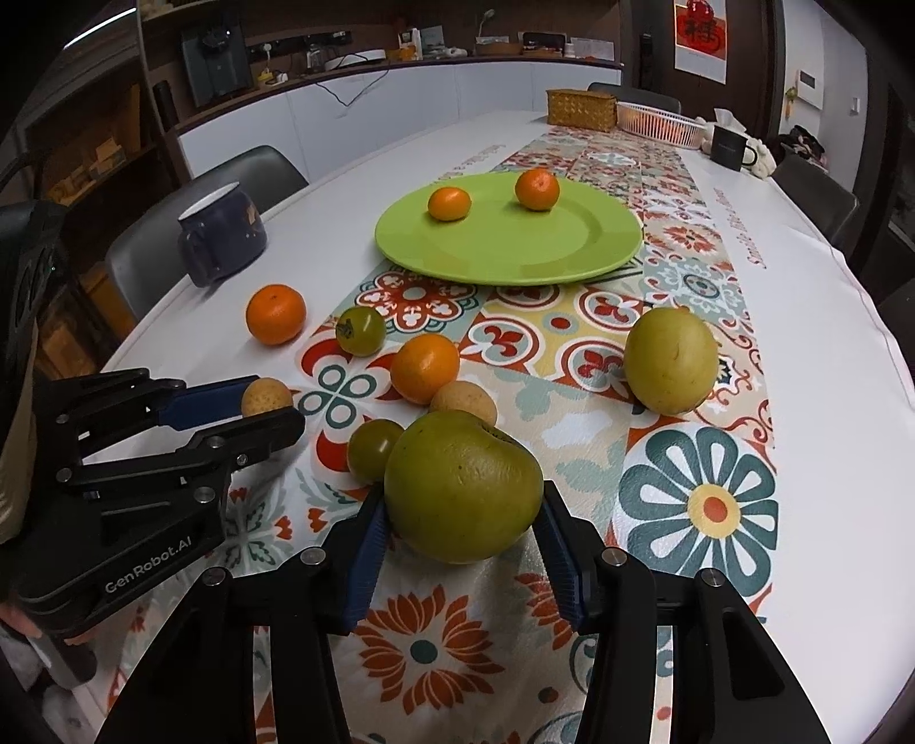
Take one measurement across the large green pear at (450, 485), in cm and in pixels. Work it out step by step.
Real size ≈ 4.5 cm
Endpoints: (391, 451), (526, 530)
Size in the image = √((526 - 391)² + (530 - 451)²) = 156 px
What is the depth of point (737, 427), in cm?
14.5
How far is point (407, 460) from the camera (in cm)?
9.5
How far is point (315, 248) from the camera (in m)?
0.30
